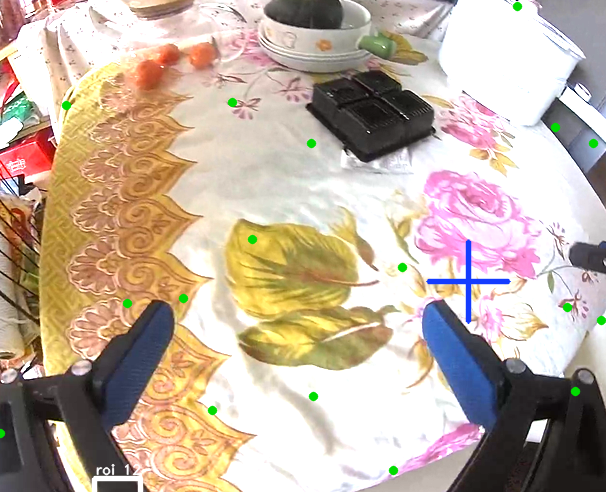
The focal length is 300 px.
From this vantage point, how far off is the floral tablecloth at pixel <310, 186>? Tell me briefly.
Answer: Estimated at 27 centimetres.
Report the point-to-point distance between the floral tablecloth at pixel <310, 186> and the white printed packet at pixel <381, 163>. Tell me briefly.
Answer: Best guess: 8 centimetres.
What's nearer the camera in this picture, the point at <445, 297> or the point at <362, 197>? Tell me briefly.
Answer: Closer: the point at <445, 297>
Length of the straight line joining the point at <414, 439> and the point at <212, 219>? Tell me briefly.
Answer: Looks like 24 centimetres.
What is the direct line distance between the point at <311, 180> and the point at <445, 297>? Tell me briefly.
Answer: 16 centimetres
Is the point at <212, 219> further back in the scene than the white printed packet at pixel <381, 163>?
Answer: No.
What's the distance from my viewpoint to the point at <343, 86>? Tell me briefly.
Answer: Roughly 29 centimetres from the viewpoint.
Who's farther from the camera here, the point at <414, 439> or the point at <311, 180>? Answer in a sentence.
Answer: The point at <311, 180> is further away.
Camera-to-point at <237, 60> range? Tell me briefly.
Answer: Roughly 35 centimetres.
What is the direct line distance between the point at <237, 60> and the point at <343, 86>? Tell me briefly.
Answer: Best guess: 17 centimetres.
